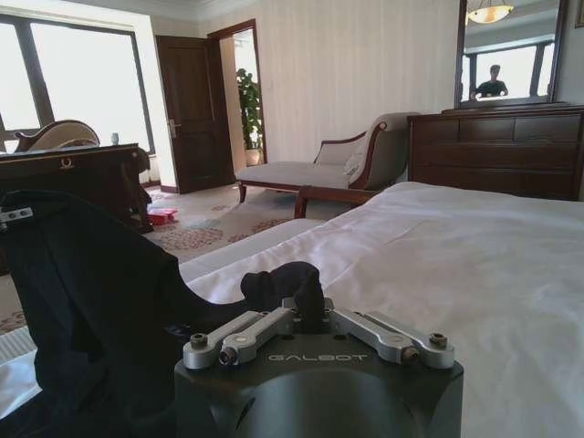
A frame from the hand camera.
Does pixel (120, 244) lie beyond 0.19 metres of the camera? Reply YES or NO.

YES

Estimate how far pixel (385, 184) lies from pixel (120, 244) in the physical scene.

3.0 metres

I want to know how far pixel (251, 223) is from pixel (15, 368).

2.8 metres

How big is the depth gap between pixel (385, 184) and pixel (221, 256)?

1.9 metres

